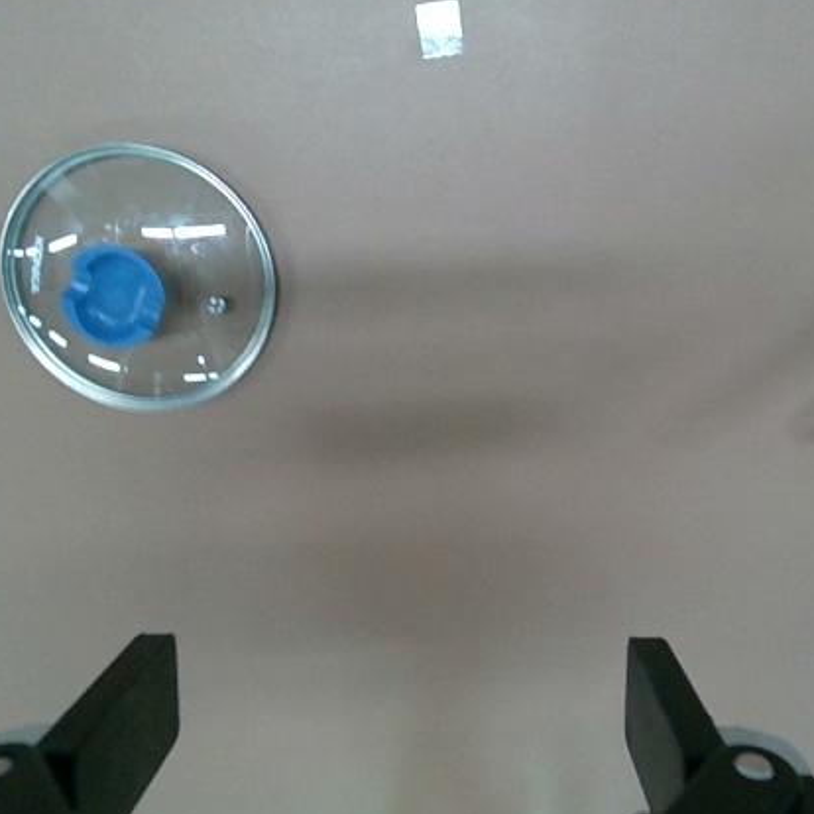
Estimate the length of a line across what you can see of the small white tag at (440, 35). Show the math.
Actual size ≈ 3.1 cm
Edges: (436, 3), (444, 57)
Size in pixels = √((444 - 436)² + (57 - 3)²) = 55 px
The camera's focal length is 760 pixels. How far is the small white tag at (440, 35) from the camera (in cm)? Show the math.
Distance from the camera = focal length × actual size / size in pixels = 760 × 3.1 / 55 = 42.8 cm
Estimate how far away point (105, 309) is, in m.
0.462
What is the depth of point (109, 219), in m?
0.475
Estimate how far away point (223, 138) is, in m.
0.464
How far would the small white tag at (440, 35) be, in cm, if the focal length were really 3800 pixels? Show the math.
Distance from the camera = focal length × actual size / size in pixels = 3800 × 3.1 / 55 = 214.2 cm
